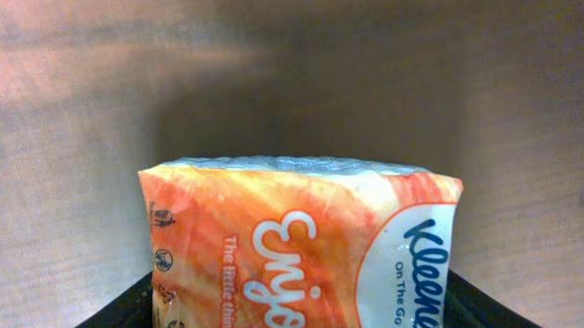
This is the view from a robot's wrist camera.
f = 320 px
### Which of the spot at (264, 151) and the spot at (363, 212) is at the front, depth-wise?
The nearer one is the spot at (363, 212).

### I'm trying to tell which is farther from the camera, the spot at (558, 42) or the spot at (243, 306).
Probably the spot at (558, 42).

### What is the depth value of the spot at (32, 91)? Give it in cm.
It's 8.9 cm away.

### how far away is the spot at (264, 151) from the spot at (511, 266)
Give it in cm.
About 8.6 cm.

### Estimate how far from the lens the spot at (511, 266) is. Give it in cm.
10.1 cm.

